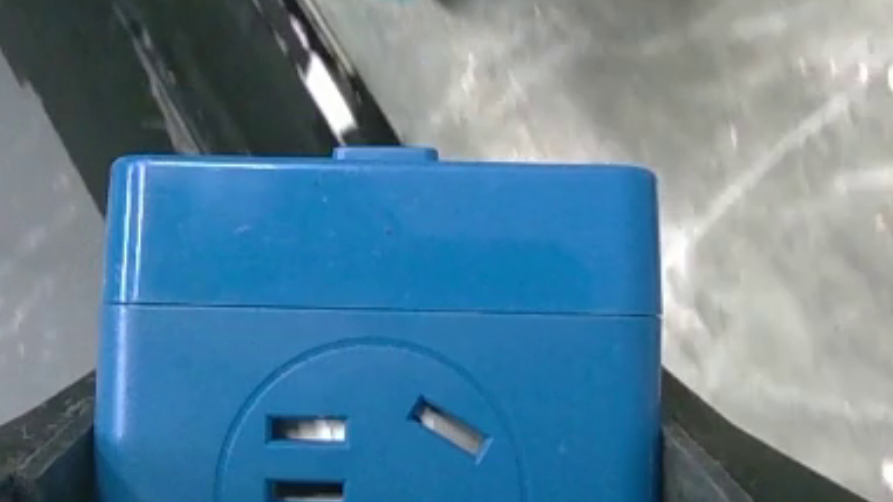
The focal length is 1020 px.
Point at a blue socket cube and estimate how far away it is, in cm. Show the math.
Position in the image: (376, 470)
Endpoints: (94, 435), (661, 449)
Size in the image = √((661 - 94)² + (449 - 435)²) = 567 px
Actual size ≈ 5.8 cm
Depth = focal length · actual size / size in the image = 1020 · 5.8 / 567 = 10.4 cm
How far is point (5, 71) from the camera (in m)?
0.44
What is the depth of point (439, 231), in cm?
10.5
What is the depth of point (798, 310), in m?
0.29
